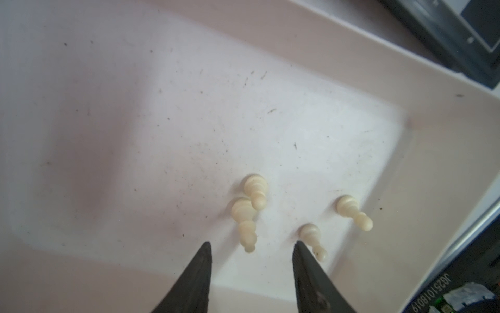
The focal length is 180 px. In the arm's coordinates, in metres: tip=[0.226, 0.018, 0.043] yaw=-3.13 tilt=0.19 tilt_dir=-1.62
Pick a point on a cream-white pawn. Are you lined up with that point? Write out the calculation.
Cream-white pawn: pixel (348, 205)
Spot straight below the gripper: (249, 248)
Gap right in the picture ~ 0.070 m
Gap up in the picture ~ 0.007 m
Picture right, in the arm's axes = (cos(yaw), sin(yaw)) = (cos(-3.13), sin(-3.13)) = (-1.000, -0.012)
Picture up, in the arm's axes = (-sin(yaw), cos(yaw)) = (0.012, -1.000)
Move = gap right * picture right + gap up * picture up = 0.070 * (-1.000, -0.012) + 0.007 * (0.012, -1.000) = (-0.070, -0.008) m
Goal = tip + move = (0.226, 0.018) + (-0.070, -0.008) = (0.156, 0.010) m
Length of the move = sqrt((-0.070)**2 + (-0.008)**2) = 0.070 m
Lined up (within 0.02 m)? 0.070 >= 0.02, so no
